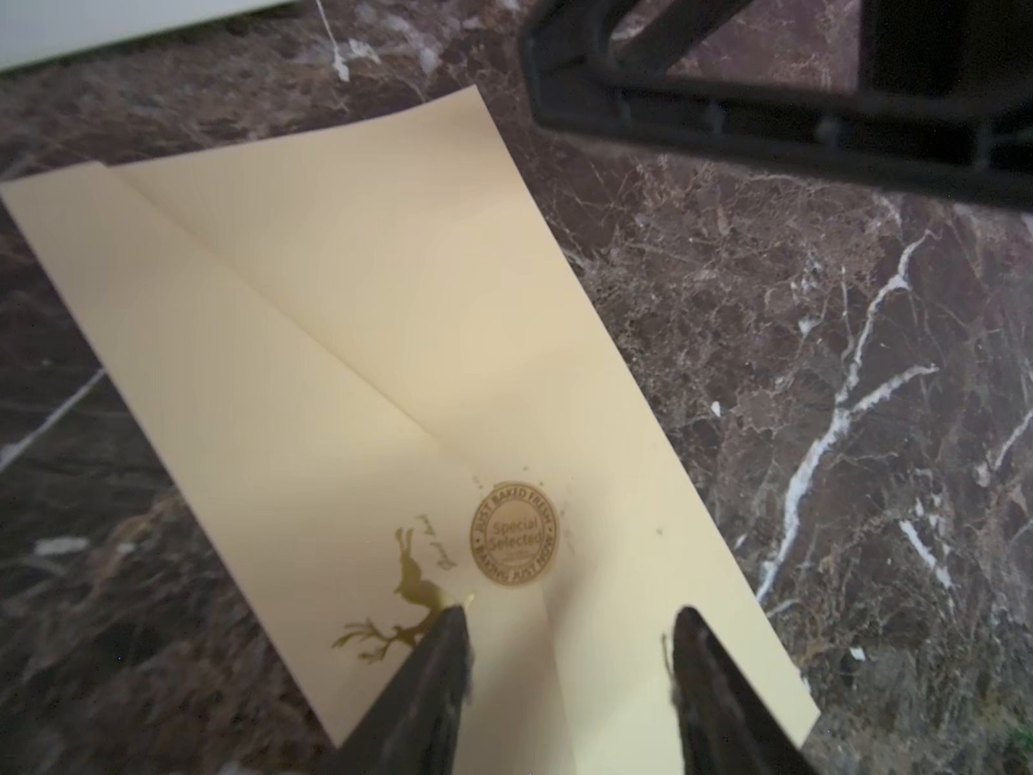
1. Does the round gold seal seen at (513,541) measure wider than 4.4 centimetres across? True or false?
false
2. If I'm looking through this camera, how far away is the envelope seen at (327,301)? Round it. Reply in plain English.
The camera sees the envelope seen at (327,301) at a depth of 11 centimetres.
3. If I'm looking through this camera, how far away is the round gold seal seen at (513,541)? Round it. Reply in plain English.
The depth of the round gold seal seen at (513,541) is 11 centimetres.
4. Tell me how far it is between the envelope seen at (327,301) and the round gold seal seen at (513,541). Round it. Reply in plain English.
Going straight from the envelope seen at (327,301) to the round gold seal seen at (513,541) covers 7 centimetres.
